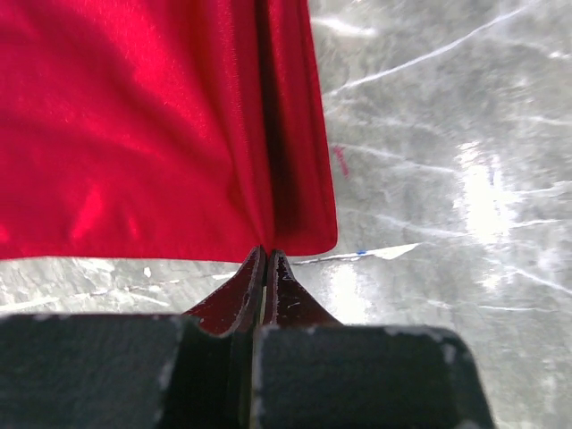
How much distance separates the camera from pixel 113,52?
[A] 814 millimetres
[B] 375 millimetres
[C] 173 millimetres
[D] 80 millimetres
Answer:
C
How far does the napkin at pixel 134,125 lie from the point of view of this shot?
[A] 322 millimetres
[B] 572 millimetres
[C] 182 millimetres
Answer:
C
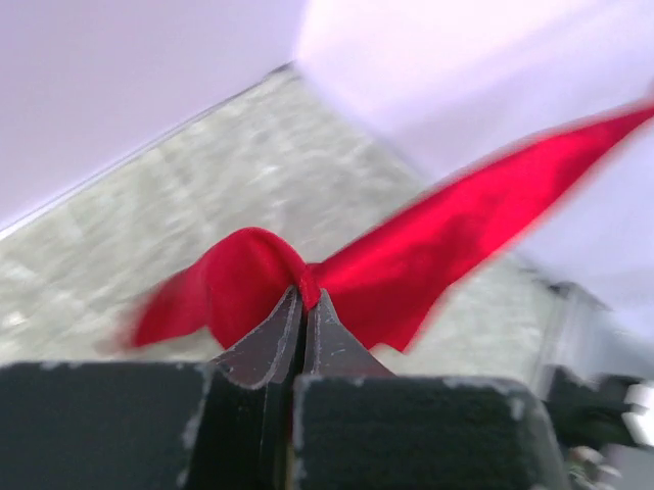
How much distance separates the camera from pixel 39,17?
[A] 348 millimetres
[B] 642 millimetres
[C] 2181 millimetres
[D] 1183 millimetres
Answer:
A
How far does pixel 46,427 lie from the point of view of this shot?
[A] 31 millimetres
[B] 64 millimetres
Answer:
A
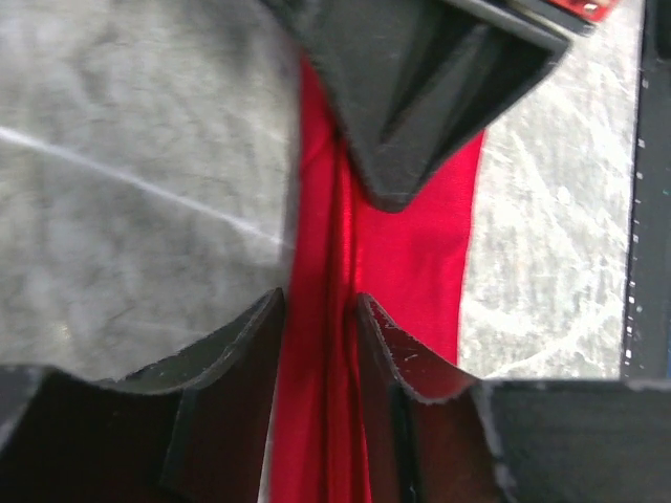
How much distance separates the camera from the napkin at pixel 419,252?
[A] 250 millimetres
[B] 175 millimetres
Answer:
B
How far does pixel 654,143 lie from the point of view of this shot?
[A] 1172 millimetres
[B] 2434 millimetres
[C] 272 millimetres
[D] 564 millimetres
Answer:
C
